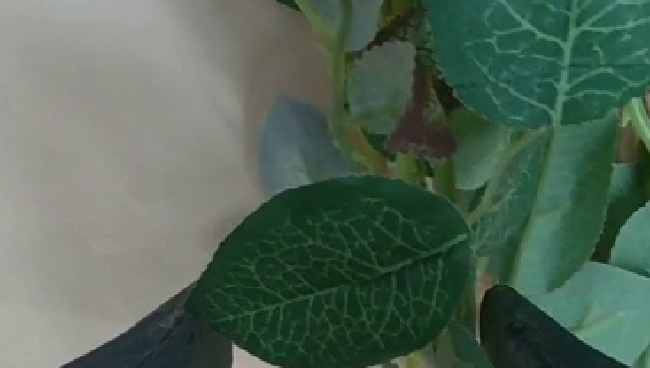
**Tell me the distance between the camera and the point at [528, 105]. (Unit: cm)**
roughly 9.7 cm

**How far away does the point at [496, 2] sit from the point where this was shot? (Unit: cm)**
roughly 9.1 cm

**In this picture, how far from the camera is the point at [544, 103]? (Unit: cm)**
roughly 9.6 cm

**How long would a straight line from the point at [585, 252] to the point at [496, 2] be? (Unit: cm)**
roughly 8.6 cm

